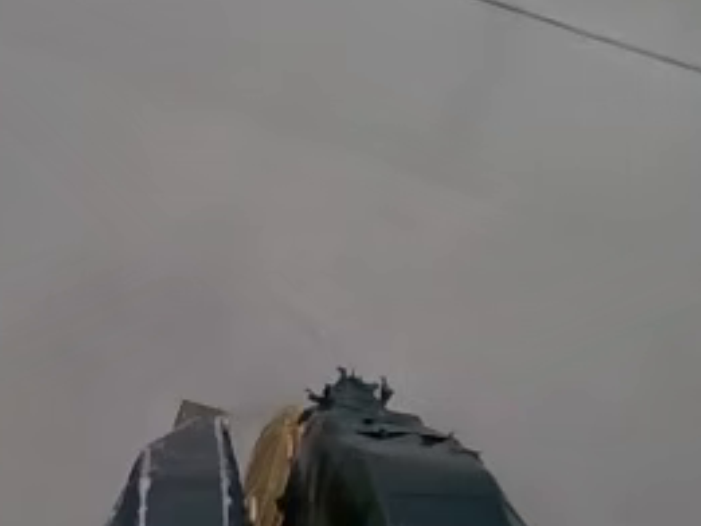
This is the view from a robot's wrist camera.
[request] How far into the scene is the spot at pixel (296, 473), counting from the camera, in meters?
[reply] The depth is 0.094 m.
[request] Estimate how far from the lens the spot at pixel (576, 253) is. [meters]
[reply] It's 0.153 m away.
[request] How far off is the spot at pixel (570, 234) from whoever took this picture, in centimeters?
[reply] Approximately 15.5 cm.
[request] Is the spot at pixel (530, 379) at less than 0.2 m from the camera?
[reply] yes
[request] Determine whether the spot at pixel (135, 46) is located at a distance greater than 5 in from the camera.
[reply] yes
